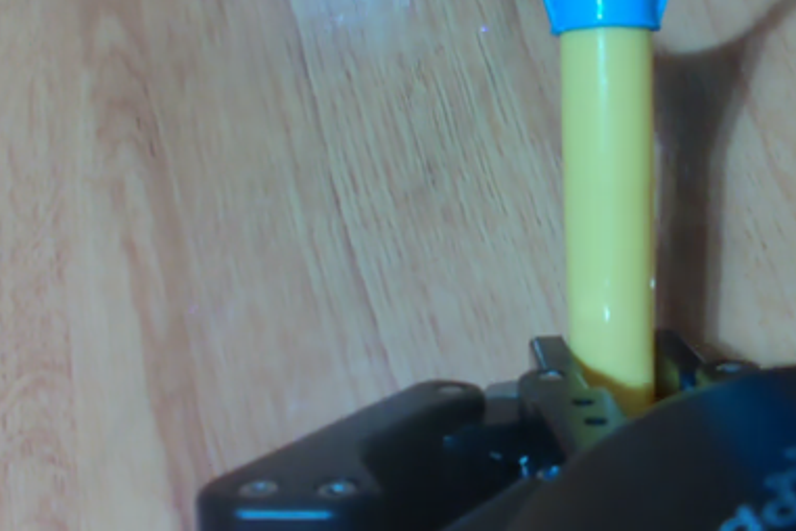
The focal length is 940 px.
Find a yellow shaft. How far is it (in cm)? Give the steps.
Position in the image: (606, 53)
Edges: (564, 222), (652, 221)
Size in the image = √((652 − 564)² + (222 − 221)²) = 88 px
Real size ≈ 1.6 cm
Distance = focal length × real size ÷ size in the image = 940 × 1.6 ÷ 88 = 17.1 cm
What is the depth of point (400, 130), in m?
0.329
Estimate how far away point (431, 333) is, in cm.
30.4
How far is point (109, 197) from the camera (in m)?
0.339
